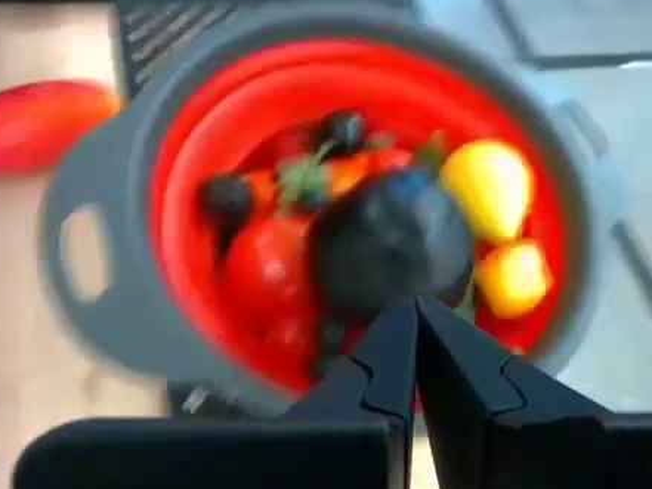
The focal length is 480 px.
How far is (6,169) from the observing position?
14.88 inches

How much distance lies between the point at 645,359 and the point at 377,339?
1613 millimetres

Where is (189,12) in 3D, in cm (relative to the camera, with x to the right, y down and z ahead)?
(-8.8, -15.2, 32.3)

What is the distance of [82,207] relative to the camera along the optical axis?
0.564 ft

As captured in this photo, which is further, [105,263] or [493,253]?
[493,253]

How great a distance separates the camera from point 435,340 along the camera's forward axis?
82 mm

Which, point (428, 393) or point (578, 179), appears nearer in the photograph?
point (428, 393)

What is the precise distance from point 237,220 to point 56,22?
37.8 centimetres

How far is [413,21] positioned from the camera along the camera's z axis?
240 millimetres

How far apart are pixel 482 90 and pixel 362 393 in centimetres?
22.0

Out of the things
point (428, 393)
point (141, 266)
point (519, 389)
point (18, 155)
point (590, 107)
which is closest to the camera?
point (519, 389)

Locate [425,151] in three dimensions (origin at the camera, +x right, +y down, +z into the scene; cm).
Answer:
(5.2, -4.9, 24.7)

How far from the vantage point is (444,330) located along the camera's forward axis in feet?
0.274

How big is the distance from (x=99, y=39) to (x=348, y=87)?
0.331m

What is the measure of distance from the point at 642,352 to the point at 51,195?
5.305 feet

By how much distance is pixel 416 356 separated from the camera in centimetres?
7.7

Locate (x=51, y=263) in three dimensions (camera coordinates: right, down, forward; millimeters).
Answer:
(-87, 6, 163)

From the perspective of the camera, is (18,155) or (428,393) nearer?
(428,393)

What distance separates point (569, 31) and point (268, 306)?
224.6cm

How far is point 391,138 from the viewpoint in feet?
0.838

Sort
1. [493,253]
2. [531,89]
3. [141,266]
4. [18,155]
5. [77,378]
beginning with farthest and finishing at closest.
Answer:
[18,155] → [77,378] → [531,89] → [493,253] → [141,266]

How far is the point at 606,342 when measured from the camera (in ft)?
4.431

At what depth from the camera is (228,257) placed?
0.221m
